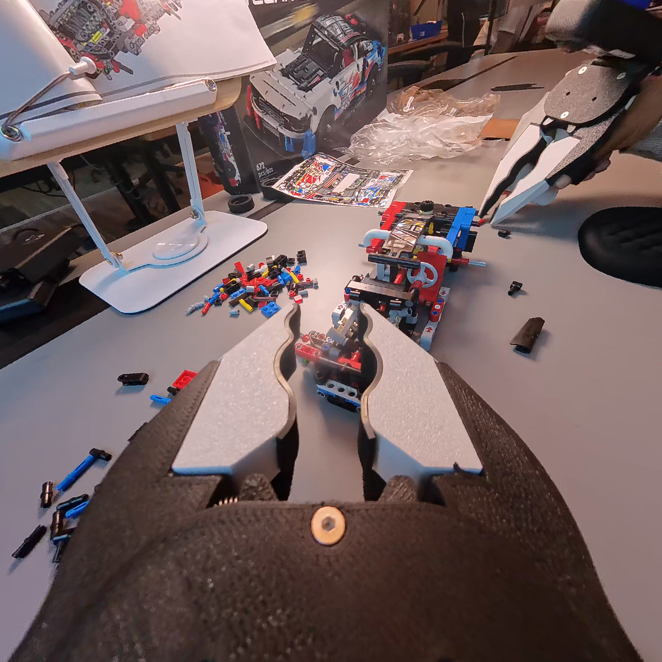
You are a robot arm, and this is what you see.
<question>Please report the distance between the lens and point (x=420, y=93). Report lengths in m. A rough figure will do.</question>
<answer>Roughly 0.61m.</answer>
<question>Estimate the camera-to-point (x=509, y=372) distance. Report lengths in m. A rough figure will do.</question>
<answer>Roughly 0.21m.</answer>
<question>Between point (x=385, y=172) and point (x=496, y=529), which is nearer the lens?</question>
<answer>Point (x=496, y=529).</answer>
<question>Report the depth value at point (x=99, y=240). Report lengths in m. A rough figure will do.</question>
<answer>Roughly 0.33m.</answer>
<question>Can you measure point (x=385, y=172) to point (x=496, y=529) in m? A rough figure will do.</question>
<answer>Roughly 0.58m.</answer>
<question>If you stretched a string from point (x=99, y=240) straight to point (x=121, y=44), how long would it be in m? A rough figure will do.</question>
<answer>Roughly 0.19m.</answer>
